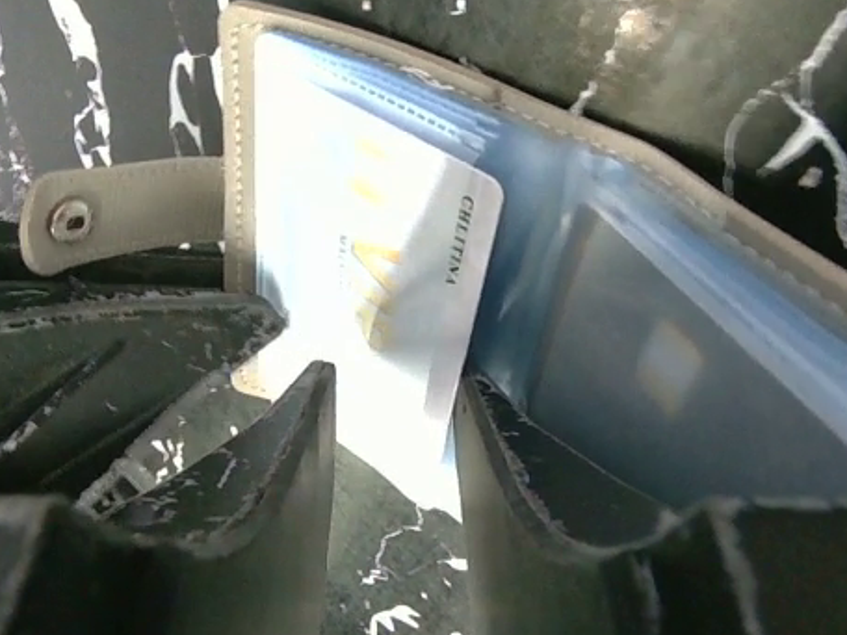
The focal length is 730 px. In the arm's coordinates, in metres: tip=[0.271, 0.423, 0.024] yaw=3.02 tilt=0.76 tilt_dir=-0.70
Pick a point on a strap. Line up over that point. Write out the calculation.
Strap: at (84, 216)
Spot straight below the gripper: (403, 379)
Gap right in the image ≈ -0.057 m
Gap up in the image ≈ 0.032 m
Image right, in the arm's axes = (cos(yaw), sin(yaw)) = (cos(3.02), sin(3.02)) = (-0.993, 0.121)
Image up, in the arm's axes = (-sin(yaw), cos(yaw)) = (-0.121, -0.993)
Move = gap right × image right + gap up × image up = -0.057 × (-0.993, 0.121) + 0.032 × (-0.121, -0.993) = (0.053, -0.039) m
Target = tip + move = (0.271, 0.423) + (0.053, -0.039) = (0.324, 0.384) m
Distance to move = √(0.053² + (-0.039)²) = 0.066 m
Lined up already (within 0.02 m)? 0.066 ≥ 0.02, so no
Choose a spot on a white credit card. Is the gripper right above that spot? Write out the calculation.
White credit card: at (376, 225)
Spot straight below the gripper: (403, 379)
Gap right in the image ≈ -0.004 m
Gap up in the image ≈ 0.034 m
Image right, in the arm's axes = (cos(yaw), sin(yaw)) = (cos(3.02), sin(3.02)) = (-0.993, 0.121)
Image up, in the arm's axes = (-sin(yaw), cos(yaw)) = (-0.121, -0.993)
Move = gap right × image right + gap up × image up = -0.004 × (-0.993, 0.121) + 0.034 × (-0.121, -0.993) = (0.000, -0.034) m
Target = tip + move = (0.271, 0.423) + (0.000, -0.034) = (0.271, 0.389) m
Distance to move = √(0.000² + (-0.034)²) = 0.034 m
Lined up (within 0.02 m)? 0.034 ≥ 0.02, so no
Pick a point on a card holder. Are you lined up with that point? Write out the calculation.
Card holder: at (656, 325)
Spot straight below the gripper: (403, 379)
Gap right in the image ≈ 0.050 m
Gap up in the image ≈ 0.033 m
Image right, in the arm's axes = (cos(yaw), sin(yaw)) = (cos(3.02), sin(3.02)) = (-0.993, 0.121)
Image up, in the arm's axes = (-sin(yaw), cos(yaw)) = (-0.121, -0.993)
Move = gap right × image right + gap up × image up = 0.050 × (-0.993, 0.121) + 0.033 × (-0.121, -0.993) = (-0.054, -0.027) m
Target = tip + move = (0.271, 0.423) + (-0.054, -0.027) = (0.217, 0.396) m
Distance to move = √((-0.054)² + (-0.027)²) = 0.060 m
Lined up (within 0.02 m)? 0.060 ≥ 0.02, so no
